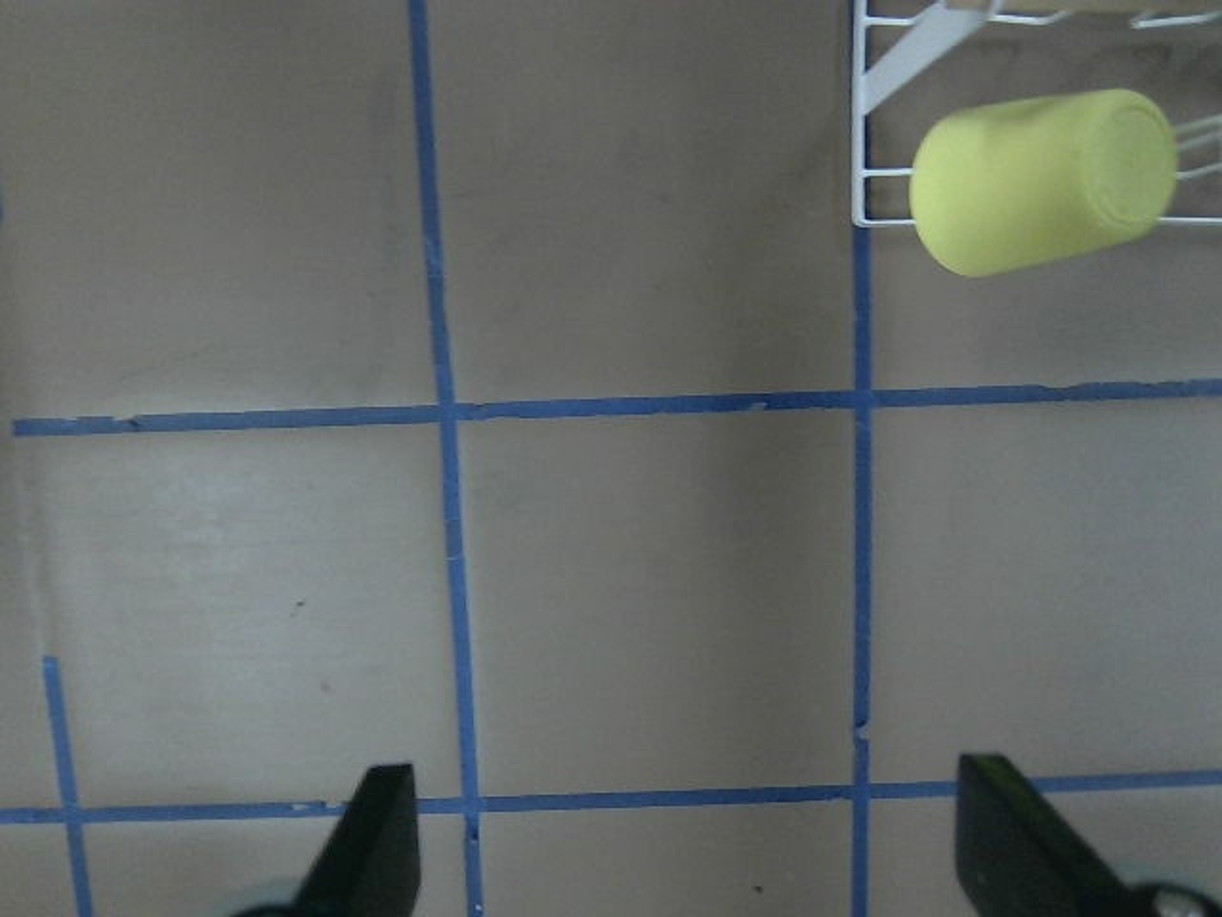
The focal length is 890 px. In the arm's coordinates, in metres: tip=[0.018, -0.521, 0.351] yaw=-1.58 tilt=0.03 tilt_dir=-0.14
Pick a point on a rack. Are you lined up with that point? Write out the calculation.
Rack: at (898, 67)
Where the gripper would land: (635, 508)
Gap right in the image: about 0.126 m
Gap up in the image: about 0.217 m
Image right, in the arm's axes = (cos(yaw), sin(yaw)) = (cos(-1.58), sin(-1.58)) = (-0.009, -1.000)
Image up, in the arm's axes = (-sin(yaw), cos(yaw)) = (1.000, -0.009)
Move = gap right * image right + gap up * image up = 0.126 * (-0.009, -1.000) + 0.217 * (1.000, -0.009) = (0.216, -0.128) m
New position = tip + move = (0.018, -0.521) + (0.216, -0.128) = (0.234, -0.649) m
Distance to move = sqrt(0.216^2 + (-0.128)^2) = 0.251 m
Lined up (within 0.02 m)? 0.251 >= 0.02, so no
